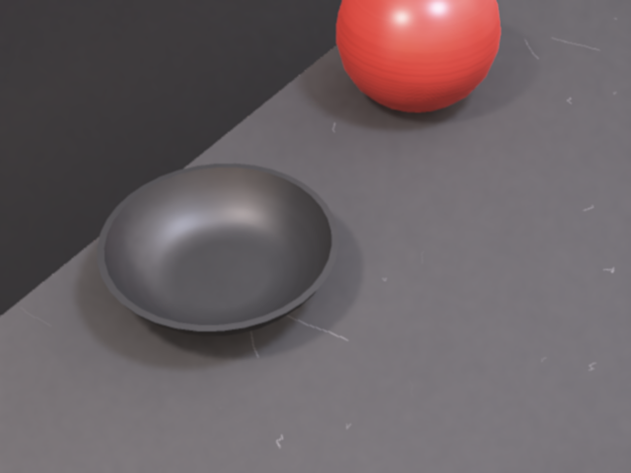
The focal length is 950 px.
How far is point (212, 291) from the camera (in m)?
0.408
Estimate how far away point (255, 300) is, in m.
0.404
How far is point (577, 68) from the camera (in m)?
0.537
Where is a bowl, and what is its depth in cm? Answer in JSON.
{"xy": [218, 248], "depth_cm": 42.7}
